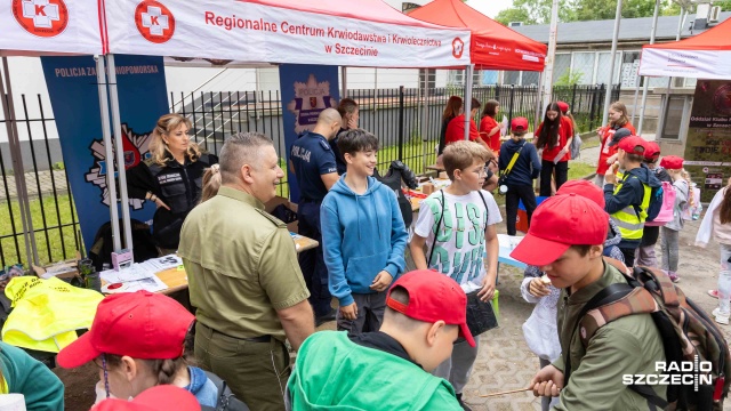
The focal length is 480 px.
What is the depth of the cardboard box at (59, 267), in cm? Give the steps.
Endpoints: (32, 270), (82, 256)
Physical size ≈ 37.8 cm
Size in the image = √((82 − 32)² + (270 − 256)²) = 52 px
Depth = focal length × physical size ÷ size in the image = 480 × 37.8 ÷ 52 = 348.9 cm
